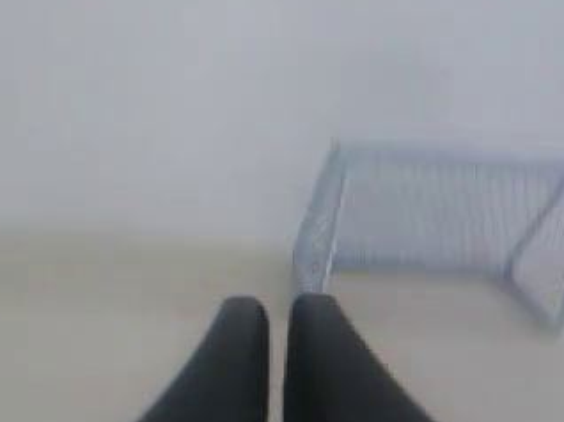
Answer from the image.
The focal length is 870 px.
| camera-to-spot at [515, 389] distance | 60 cm. |
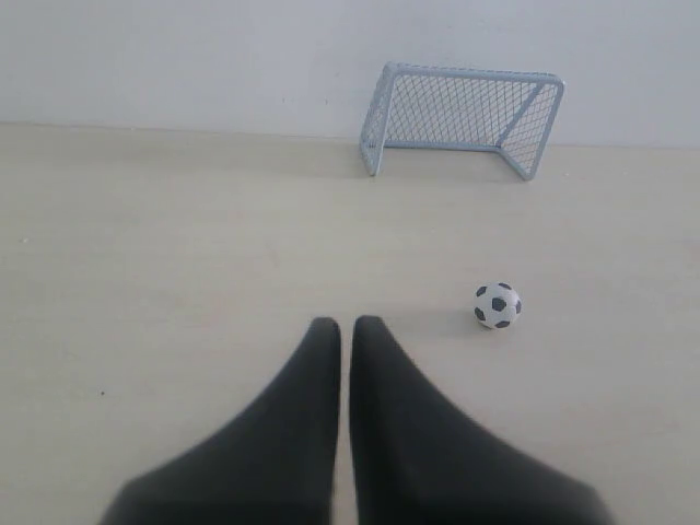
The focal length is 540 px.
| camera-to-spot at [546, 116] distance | 64 cm. |
